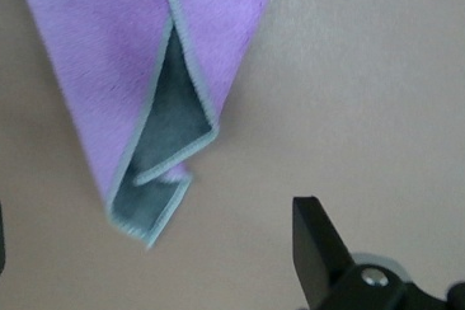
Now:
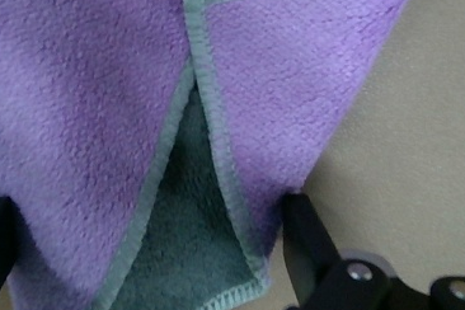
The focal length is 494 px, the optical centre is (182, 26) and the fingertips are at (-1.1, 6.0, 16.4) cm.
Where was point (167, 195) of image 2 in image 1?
[163, 85]
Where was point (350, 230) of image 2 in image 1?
[263, 104]
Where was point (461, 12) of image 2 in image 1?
out of view
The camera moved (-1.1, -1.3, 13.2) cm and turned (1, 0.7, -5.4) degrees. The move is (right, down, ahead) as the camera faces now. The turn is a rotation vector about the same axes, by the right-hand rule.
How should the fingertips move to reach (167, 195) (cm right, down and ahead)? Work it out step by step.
Same point in image 1: (163, 85)
Lens distortion: small
Without the rotation = (163, 85) rotated by (-1, -0.7, 5.4) degrees = (151, 91)
Disparity in y = 91 - 195 = -104 px
Pixels from centre = 91 - 26 = 65 px
Depth = (focal length * move down - pixels from centre * move ahead) / disparity = (494 * (-1.3) - 65 * 13.2) / (-104) = (-642.2 - 858) / (-104) = -1500.2 / (-104) = 14.4 cm
Right of the camera = (x - centre x) * depth / focal length = (167 - 182) * 14.4 / 494 = -0.4 cm
Down from the camera = (y - centre y) * depth / focal length = (195 - 26) * 14.4 / 494 = 4.9 cm
From the fingertips = (right, down, depth) - fingertips = (-0.4, 4.9, 14.4) - (-1.1, 6.0, 16.4) = (0.7, -1.1, -2.0) cm
If I closed now, would that point be between the fingertips? maybe
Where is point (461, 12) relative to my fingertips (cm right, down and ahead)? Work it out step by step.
Same point in image 1: out of view, so can't triangulate
Estimated depth: about 14.7 cm
Right of the camera = (x - centre x) * depth / focal length = (461 - 182) * 14.7 / 494 = 8.3 cm
Down from the camera = (y - centre y) * depth / focal length = (12 - 26) * 14.7 / 494 = -0.4 cm
From the fingertips = (right, down, depth) - fingertips = (8.3, -0.4, 14.7) - (-1.1, 6.0, 16.4) = (9.4, -6.4, -1.7) cm
If I closed now, would that point be between the fingertips? no
